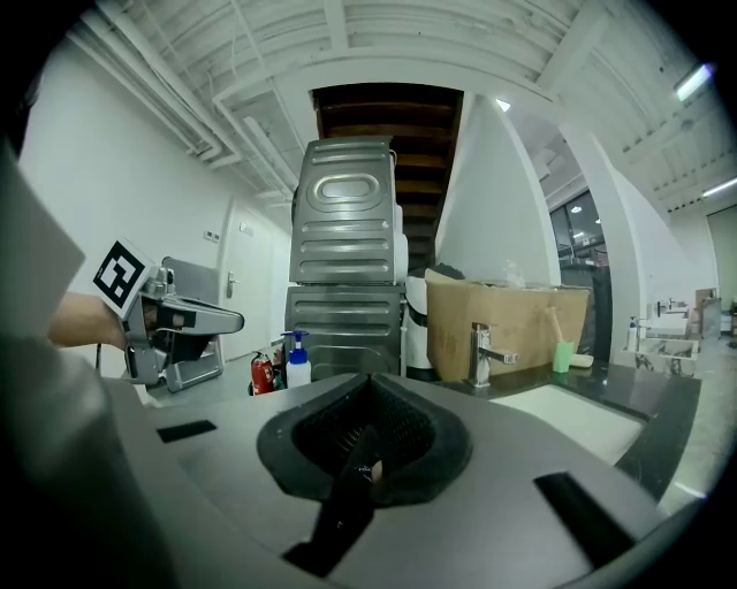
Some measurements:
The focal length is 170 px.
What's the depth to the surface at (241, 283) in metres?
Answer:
2.17 meters.
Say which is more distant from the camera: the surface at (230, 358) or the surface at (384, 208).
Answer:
The surface at (230, 358).
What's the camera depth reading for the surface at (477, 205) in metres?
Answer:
1.27 meters.
